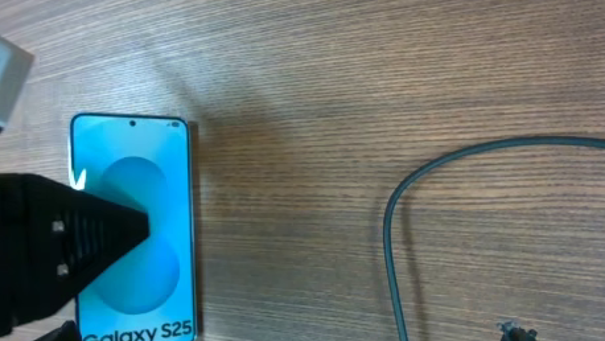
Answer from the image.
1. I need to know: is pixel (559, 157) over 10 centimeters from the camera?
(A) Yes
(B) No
A
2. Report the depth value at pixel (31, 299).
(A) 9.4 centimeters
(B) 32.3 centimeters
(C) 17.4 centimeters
C
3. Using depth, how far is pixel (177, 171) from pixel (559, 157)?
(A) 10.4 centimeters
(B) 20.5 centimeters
B
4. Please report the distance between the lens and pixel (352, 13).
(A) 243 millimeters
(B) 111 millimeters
A
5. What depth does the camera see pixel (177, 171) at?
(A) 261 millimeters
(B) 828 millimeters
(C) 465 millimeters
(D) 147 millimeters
A
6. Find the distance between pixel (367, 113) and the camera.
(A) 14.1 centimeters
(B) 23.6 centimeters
B
